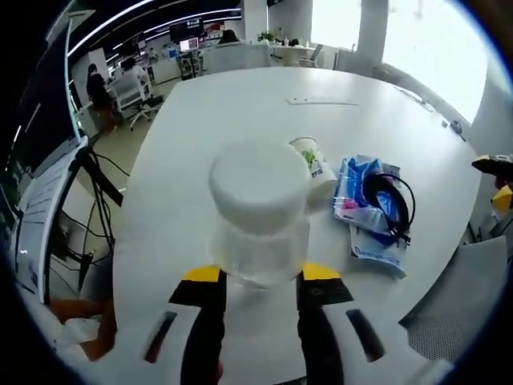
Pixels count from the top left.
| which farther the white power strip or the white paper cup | white power strip |
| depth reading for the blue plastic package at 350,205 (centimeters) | 21.3 |
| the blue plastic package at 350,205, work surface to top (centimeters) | 4.4 |
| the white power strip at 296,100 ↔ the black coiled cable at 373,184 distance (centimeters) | 37.4 |
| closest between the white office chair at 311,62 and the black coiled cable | black coiled cable |
